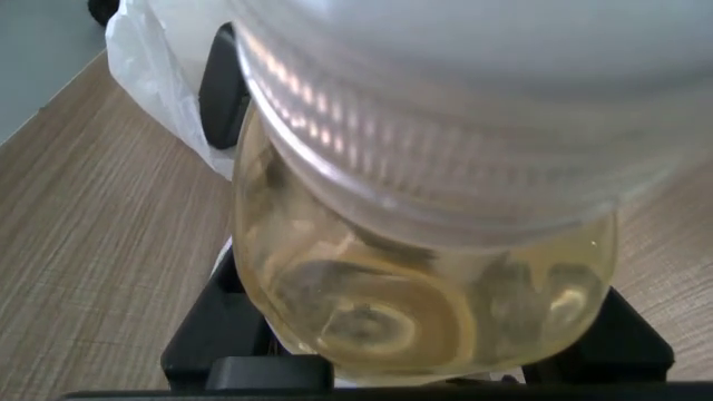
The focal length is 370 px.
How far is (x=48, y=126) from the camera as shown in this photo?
0.250 m

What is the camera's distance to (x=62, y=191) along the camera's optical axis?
0.225 metres

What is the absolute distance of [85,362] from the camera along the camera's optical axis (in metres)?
0.172

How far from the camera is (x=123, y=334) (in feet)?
0.617

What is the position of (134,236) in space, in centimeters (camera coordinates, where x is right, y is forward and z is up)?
(-14.2, 22.9, -2.3)

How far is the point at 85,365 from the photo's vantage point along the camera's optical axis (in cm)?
17.1

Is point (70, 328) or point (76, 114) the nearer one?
point (70, 328)

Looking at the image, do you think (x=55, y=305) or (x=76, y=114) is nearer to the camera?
(x=55, y=305)

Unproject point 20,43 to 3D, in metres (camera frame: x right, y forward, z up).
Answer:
(-1.157, 1.232, 0.537)

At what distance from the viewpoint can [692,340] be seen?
0.903 ft

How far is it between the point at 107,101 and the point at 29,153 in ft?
0.269

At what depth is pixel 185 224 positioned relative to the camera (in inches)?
10.04

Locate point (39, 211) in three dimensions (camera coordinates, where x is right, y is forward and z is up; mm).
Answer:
(-185, 209, -6)

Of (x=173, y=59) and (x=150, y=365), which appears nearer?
(x=150, y=365)

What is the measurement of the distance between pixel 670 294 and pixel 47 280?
435 mm

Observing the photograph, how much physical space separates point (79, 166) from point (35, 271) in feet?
0.274

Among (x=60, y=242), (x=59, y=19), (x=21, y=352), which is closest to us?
(x=21, y=352)

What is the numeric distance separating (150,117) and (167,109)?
0.038m

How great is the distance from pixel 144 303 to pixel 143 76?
176 mm

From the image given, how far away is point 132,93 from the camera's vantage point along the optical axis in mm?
296

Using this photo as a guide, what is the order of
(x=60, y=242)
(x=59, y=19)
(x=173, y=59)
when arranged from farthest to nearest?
(x=59, y=19) → (x=173, y=59) → (x=60, y=242)

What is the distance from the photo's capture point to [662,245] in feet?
1.053
